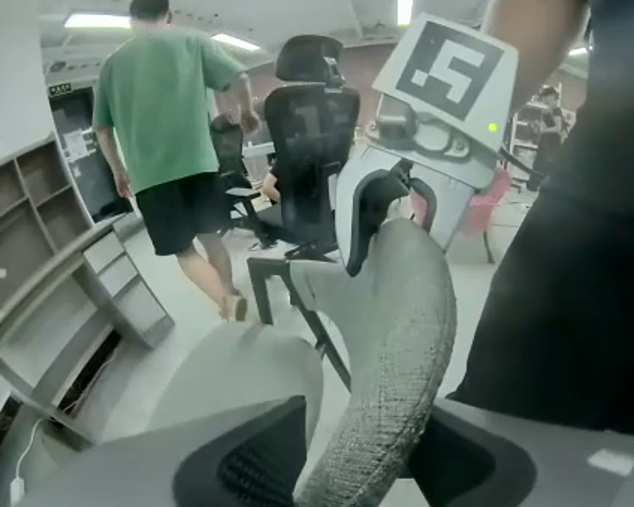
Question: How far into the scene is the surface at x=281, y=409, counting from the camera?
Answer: 7 centimeters

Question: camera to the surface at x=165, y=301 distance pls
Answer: 158 centimeters

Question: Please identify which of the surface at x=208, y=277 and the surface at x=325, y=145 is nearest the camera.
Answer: the surface at x=325, y=145

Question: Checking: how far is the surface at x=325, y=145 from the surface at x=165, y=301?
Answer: 158 centimeters

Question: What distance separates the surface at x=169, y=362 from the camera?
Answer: 108 centimeters

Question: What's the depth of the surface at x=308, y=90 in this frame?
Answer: 77 centimeters

